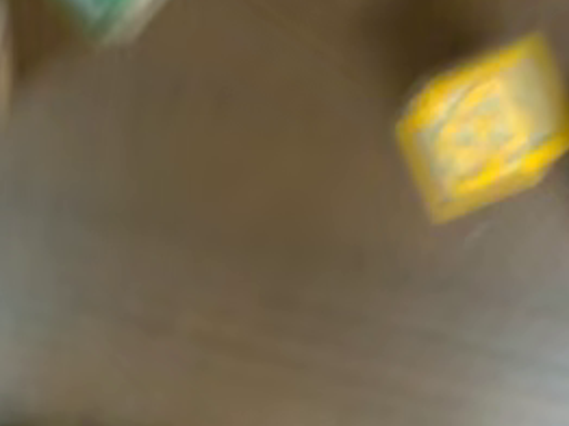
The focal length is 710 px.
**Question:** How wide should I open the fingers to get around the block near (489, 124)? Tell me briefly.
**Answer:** About 4.9 centimetres, judging by the image.

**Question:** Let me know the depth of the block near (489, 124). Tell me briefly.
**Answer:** 18.2 centimetres from the camera.

